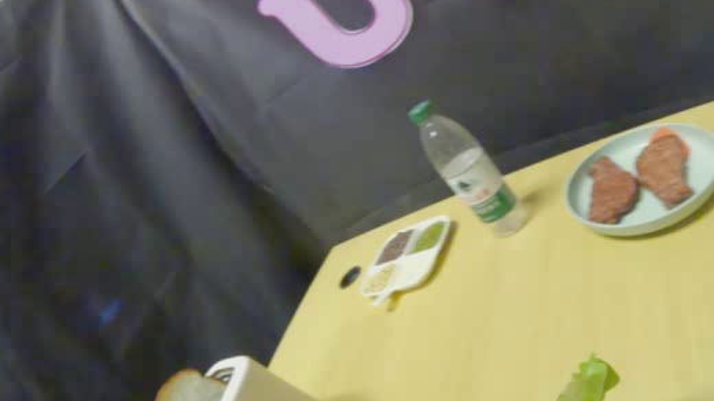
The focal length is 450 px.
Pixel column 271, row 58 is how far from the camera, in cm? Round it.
95 centimetres
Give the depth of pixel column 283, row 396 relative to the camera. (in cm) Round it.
46 centimetres
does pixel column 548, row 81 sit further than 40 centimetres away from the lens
Yes
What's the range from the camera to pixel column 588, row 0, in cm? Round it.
60 centimetres
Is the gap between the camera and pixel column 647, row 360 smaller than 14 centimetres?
No
